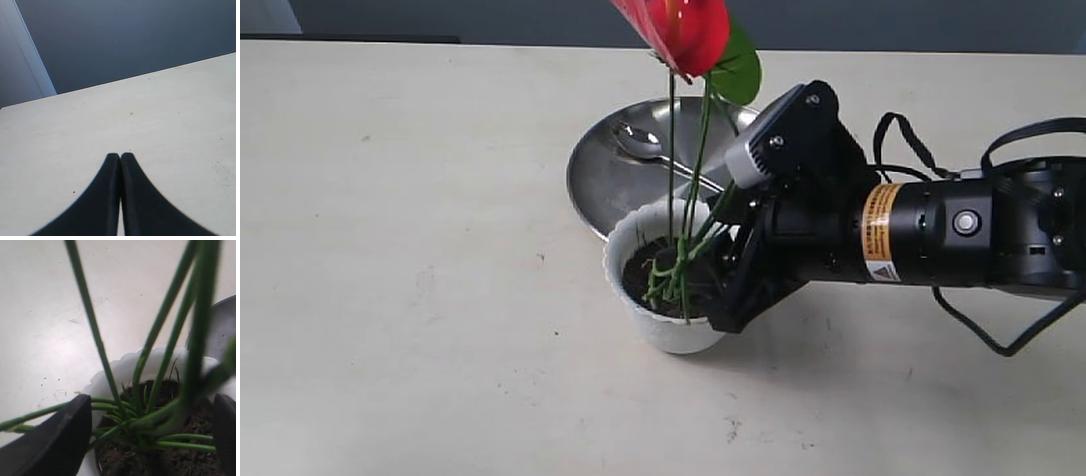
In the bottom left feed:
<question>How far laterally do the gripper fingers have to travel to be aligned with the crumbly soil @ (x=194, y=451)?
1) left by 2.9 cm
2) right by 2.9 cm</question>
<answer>2</answer>
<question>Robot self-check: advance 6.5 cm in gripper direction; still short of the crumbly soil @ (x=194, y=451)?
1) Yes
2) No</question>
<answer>2</answer>
